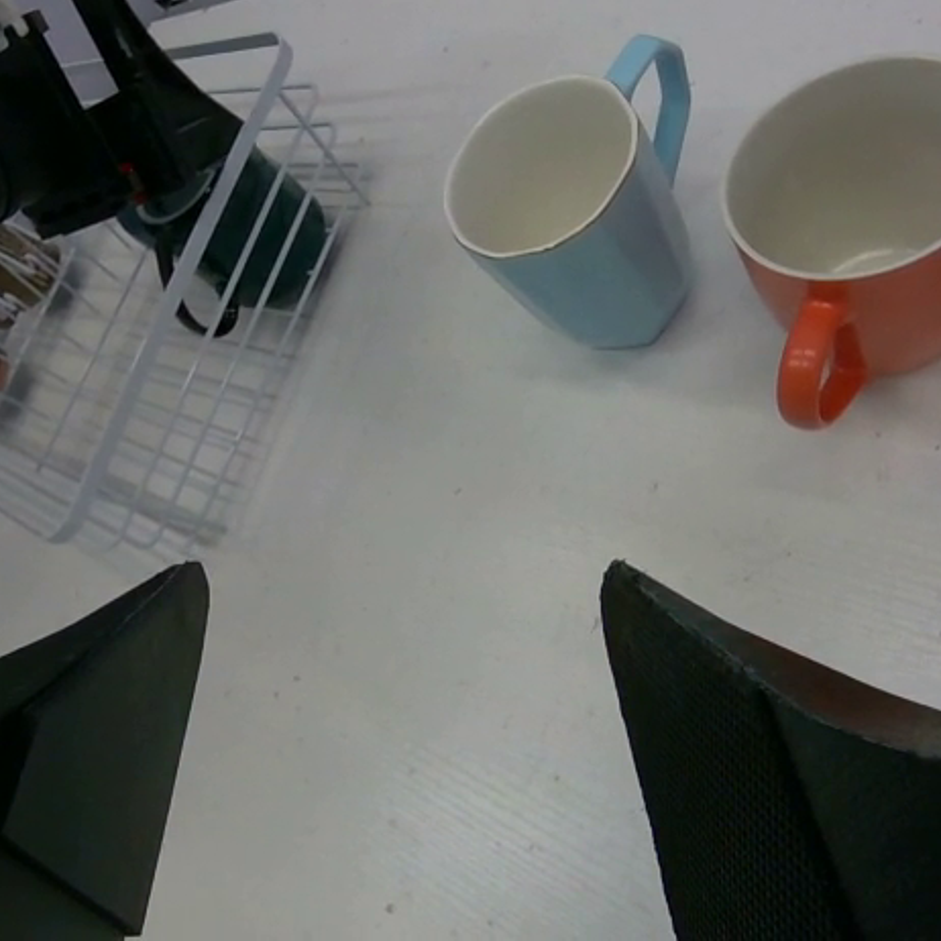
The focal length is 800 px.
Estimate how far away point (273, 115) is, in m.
0.621
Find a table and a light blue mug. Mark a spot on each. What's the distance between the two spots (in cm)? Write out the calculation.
Table: pixel (453, 473), depth ≈ 41.6 cm
Light blue mug: pixel (575, 198), depth ≈ 34.7 cm
Offset across the image ≈ 13.0 cm
Depth offset = 41.6 - 34.7 = 6.9 cm
Distance = √(offset across the image² + depth offset²) = √(13.0² + 6.9²) = 14.7 cm
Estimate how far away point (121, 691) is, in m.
0.104
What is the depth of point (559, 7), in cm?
48.4
